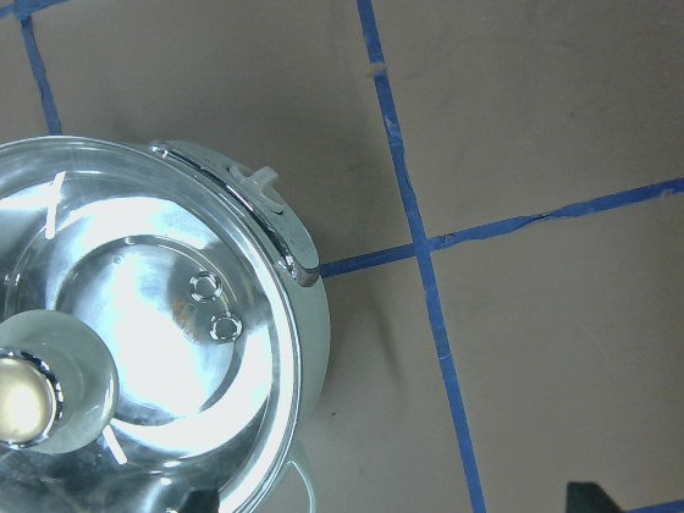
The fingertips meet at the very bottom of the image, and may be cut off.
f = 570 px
Vertical direction from the gripper's centerline to the lid at <88, 229> in wrist view ... up
sensor-to-lid at <88, 229> distance ... 37.0 centimeters
the lid at <88, 229> horizontal offset from tool tip ... 18.1 centimeters left
